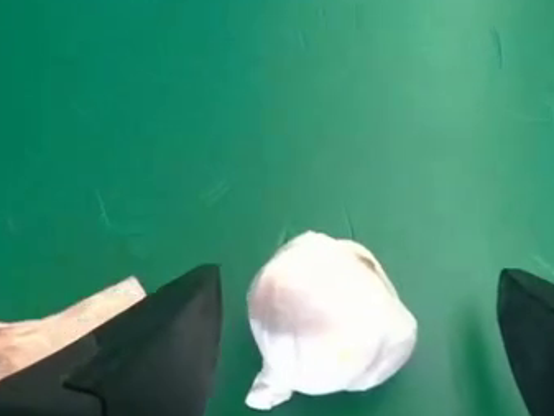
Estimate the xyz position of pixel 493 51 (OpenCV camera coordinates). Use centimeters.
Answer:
(6.4, -4.6, 15.2)

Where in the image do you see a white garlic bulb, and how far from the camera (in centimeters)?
(327,334), 10.2 centimeters

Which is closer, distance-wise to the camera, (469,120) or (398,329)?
(398,329)

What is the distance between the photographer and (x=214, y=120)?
156 mm

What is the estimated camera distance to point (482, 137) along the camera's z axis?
141 mm

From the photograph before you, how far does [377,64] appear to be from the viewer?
156 mm

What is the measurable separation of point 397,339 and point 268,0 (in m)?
0.118

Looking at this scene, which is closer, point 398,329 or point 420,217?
point 398,329

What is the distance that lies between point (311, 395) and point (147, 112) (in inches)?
3.69

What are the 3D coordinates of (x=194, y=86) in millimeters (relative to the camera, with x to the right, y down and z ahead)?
(-24, -37, 163)

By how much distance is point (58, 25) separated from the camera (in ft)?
0.595

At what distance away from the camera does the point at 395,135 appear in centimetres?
14.6

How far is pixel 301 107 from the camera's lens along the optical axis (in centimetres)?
15.4

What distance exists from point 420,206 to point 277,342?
0.055 m

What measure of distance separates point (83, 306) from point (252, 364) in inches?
1.59

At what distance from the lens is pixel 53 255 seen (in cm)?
14.6

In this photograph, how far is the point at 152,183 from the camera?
15.1cm
